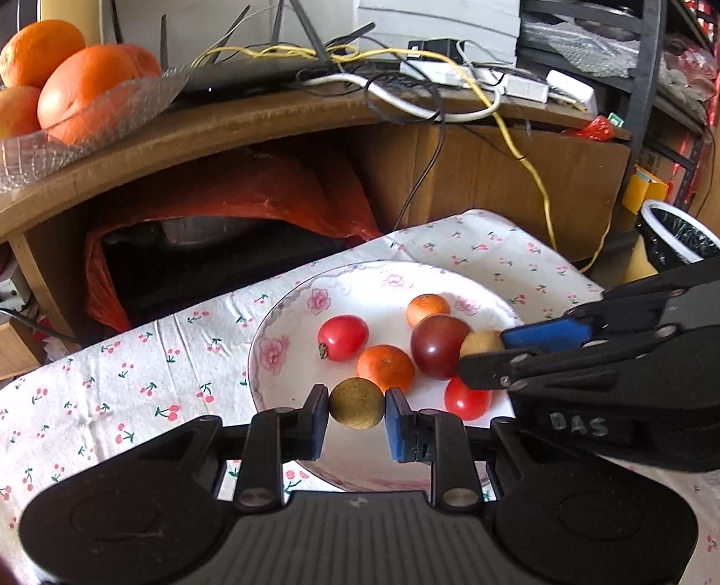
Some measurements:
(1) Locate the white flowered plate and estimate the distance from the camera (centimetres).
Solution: <281, 344>, 21.7 centimeters
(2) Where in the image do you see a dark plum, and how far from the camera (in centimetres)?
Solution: <437, 347>, 19.7 centimeters
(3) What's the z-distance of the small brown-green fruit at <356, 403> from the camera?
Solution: about 13.7 centimeters
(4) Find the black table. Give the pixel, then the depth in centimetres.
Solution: I'd need a view that shows the black table, and this one doesn't.
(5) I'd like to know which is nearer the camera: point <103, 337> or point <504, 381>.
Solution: point <504, 381>
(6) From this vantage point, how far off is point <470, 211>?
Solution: about 38.9 centimeters
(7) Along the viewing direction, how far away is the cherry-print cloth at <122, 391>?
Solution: about 19.4 centimeters
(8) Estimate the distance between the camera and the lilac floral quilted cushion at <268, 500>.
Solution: I'd need a view that shows the lilac floral quilted cushion, and this one doesn't.
